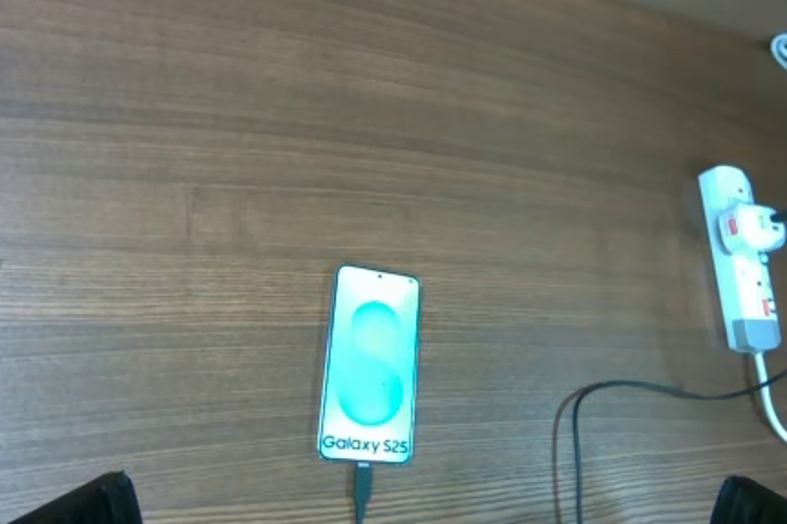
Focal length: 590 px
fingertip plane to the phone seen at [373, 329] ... 32 cm
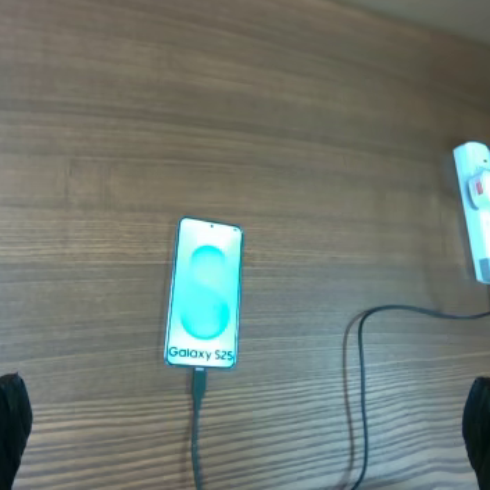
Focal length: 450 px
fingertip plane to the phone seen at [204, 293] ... 30 cm
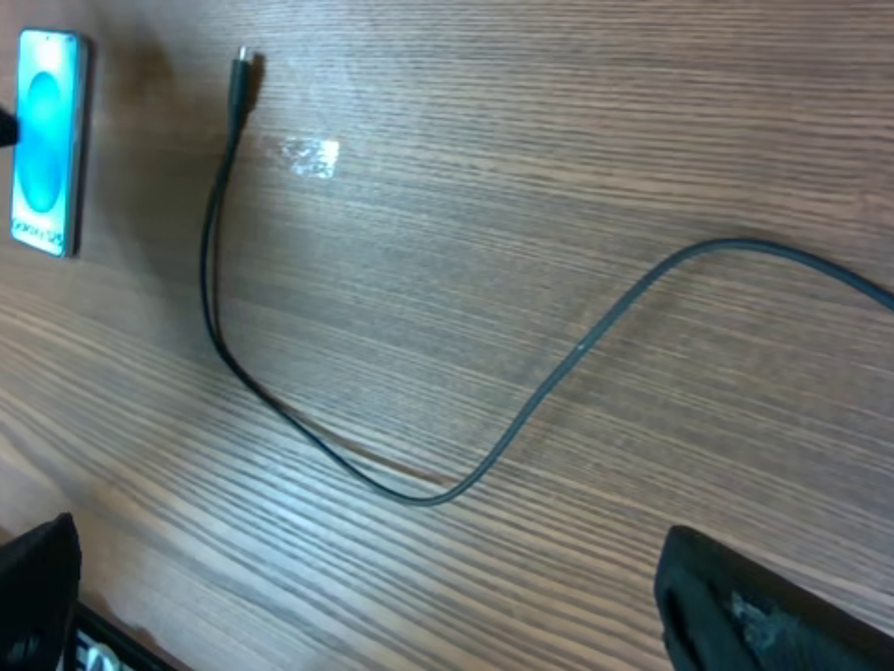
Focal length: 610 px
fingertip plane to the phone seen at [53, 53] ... 36 cm
